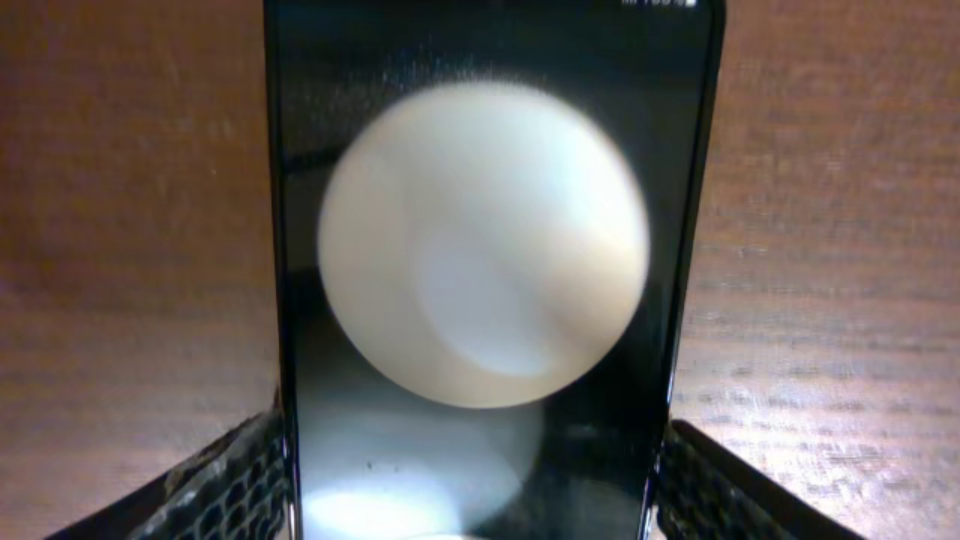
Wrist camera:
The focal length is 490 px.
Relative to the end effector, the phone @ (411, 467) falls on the left.
